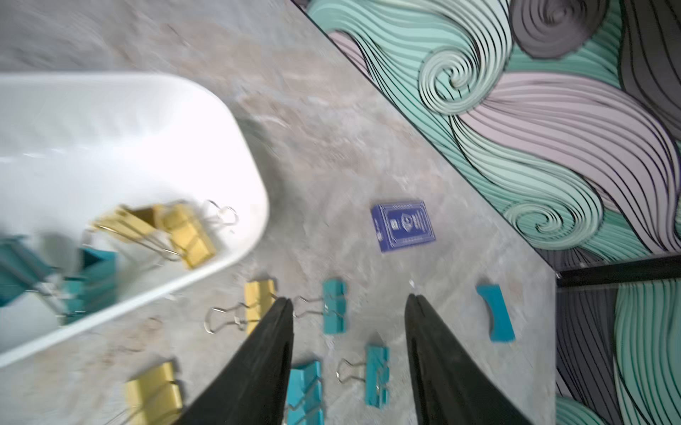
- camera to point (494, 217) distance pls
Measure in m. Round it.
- 0.52 metres, roughly.
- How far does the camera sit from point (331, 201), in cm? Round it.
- Roughly 32 centimetres from the viewpoint.
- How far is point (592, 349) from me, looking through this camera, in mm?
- About 415 millimetres from the camera.
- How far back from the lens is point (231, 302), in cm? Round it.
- Somewhere near 22 centimetres.
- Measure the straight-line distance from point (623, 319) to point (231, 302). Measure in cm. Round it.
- Somewhere around 61 centimetres.
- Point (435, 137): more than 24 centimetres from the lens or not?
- yes
